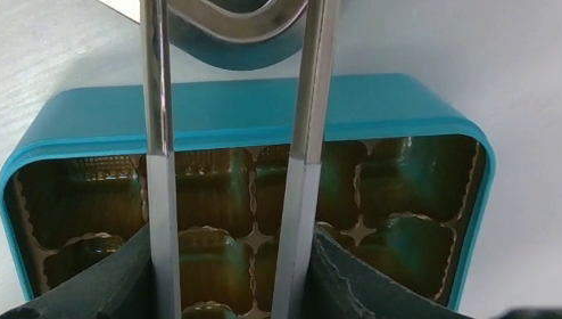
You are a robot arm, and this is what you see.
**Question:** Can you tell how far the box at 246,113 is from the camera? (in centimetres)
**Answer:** ~18 cm.

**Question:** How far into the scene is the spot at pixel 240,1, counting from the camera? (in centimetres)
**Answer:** ~20 cm.

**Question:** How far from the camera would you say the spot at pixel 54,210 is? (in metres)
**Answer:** ~0.19 m.

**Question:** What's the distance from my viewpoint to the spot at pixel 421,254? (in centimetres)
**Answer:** ~22 cm.

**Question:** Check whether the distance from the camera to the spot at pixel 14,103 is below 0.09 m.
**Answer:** No.

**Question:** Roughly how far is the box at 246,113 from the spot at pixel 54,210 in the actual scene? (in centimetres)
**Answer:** ~9 cm.

